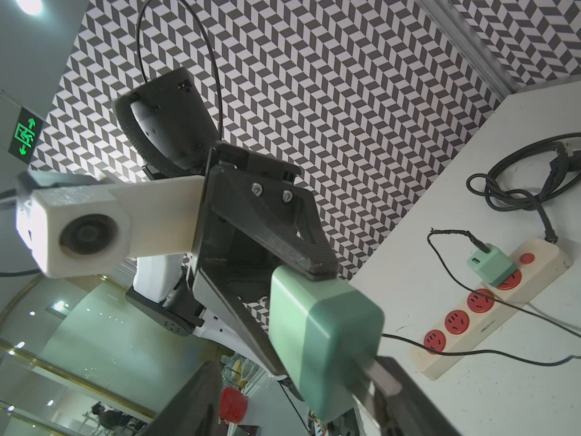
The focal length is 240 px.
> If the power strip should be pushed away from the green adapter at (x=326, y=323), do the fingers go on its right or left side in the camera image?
left
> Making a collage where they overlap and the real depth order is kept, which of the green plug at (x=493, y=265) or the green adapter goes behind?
the green plug
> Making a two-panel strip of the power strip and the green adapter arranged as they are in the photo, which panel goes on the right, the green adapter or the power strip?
the power strip
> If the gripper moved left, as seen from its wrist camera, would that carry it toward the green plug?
no
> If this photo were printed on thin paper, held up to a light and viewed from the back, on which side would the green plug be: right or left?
left
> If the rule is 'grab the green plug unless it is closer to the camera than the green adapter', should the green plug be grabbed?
yes
